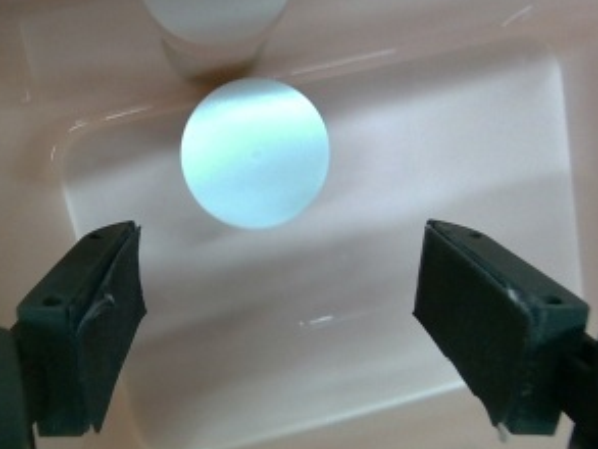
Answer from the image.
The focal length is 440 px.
The white round cap: how wide? Tell me briefly.
=> Maybe 3.9 cm.
